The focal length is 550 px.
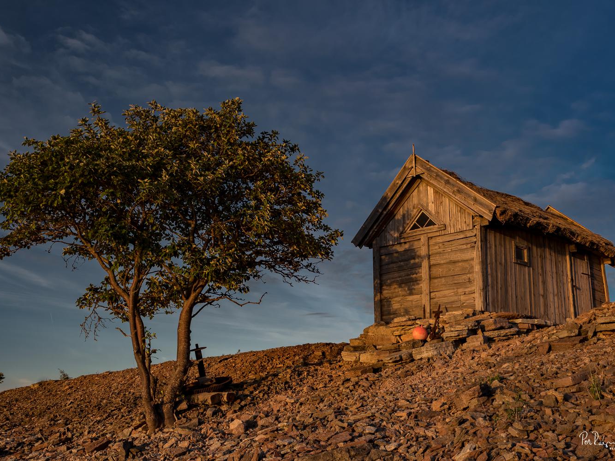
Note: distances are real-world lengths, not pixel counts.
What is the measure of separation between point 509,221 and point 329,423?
11.0 meters

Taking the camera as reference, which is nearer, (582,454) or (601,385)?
(582,454)

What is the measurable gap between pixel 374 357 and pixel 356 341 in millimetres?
2045

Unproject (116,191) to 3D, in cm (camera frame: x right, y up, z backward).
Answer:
(-502, 104, -1437)

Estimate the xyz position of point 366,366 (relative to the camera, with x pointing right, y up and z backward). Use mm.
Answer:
(1899, -4406, -17805)

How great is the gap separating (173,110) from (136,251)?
4.77 metres

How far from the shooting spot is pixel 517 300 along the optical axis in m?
20.1

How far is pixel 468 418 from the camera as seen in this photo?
410 inches

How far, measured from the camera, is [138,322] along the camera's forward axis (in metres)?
15.4

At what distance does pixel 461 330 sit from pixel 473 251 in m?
3.22

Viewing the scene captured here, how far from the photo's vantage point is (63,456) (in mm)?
13859

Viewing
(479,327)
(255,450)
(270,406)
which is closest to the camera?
(255,450)

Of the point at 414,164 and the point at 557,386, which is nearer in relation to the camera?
the point at 557,386

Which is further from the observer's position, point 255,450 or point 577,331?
point 577,331

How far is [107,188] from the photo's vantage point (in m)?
14.4

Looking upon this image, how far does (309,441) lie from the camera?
10.7 metres

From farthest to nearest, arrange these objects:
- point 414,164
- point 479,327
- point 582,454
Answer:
point 414,164 → point 479,327 → point 582,454

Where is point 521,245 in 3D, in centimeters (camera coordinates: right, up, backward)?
(804, -56, -2064)

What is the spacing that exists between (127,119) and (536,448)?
13.7 meters

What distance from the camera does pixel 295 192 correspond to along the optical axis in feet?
54.6

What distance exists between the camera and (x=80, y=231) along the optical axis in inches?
606

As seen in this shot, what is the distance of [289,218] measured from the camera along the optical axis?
16076 mm

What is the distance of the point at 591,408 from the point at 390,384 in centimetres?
565
